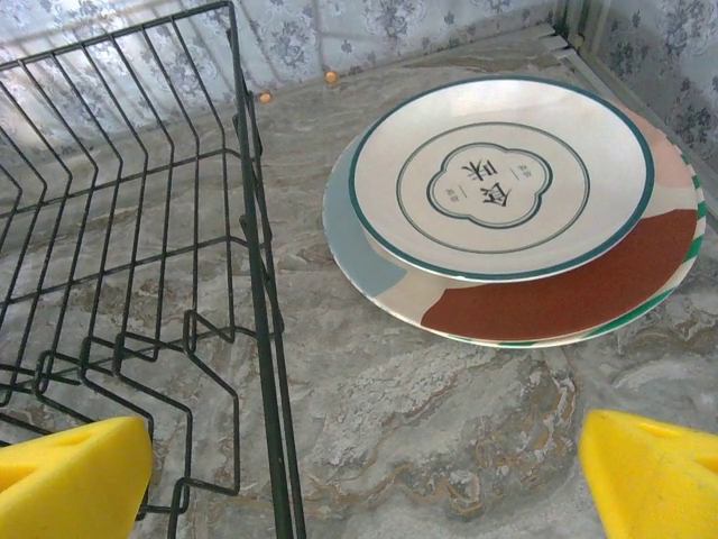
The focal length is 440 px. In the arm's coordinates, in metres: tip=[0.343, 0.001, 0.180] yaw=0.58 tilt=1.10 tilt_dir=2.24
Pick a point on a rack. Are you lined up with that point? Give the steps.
Rack: pixel (136, 270)
Spot straight below the gripper: (423, 531)
Offset right in the picture ≈ -0.218 m
Offset up in the picture ≈ 0.193 m
Picture right, in the arm's axes = (cos(yaw), sin(yaw)) = (cos(0.58), sin(0.58)) = (0.836, 0.548)
Picture up, in the arm's axes = (-sin(yaw), cos(yaw)) = (-0.548, 0.836)
Move = offset right * picture right + offset up * picture up = -0.218 * (0.836, 0.548) + 0.193 * (-0.548, 0.836) = (-0.288, 0.042) m
Target = tip + move = (0.343, 0.001) + (-0.288, 0.042) = (0.055, 0.043) m
Distance to move = sqrt((-0.288)^2 + 0.042^2) = 0.291 m
Lined up (within 0.02 m)? 0.291 >= 0.02, so no
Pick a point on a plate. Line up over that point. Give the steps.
Plate: pixel (491, 179)
Spot straight below the gripper: (423, 531)
Offset right in the picture ≈ 0.074 m
Offset up in the picture ≈ 0.215 m
Picture right, in the arm's axes = (cos(yaw), sin(yaw)) = (cos(0.58), sin(0.58)) = (0.836, 0.548)
Picture up, in the arm's axes = (-sin(yaw), cos(yaw)) = (-0.548, 0.836)
Move = offset right * picture right + offset up * picture up = 0.074 * (0.836, 0.548) + 0.215 * (-0.548, 0.836) = (-0.056, 0.220) m
Target = tip + move = (0.343, 0.001) + (-0.056, 0.220) = (0.287, 0.221) m
Distance to move = sqrt((-0.056)^2 + 0.220^2) = 0.227 m
Lined up before the move (within 0.02 m)? 0.227 >= 0.02, so no
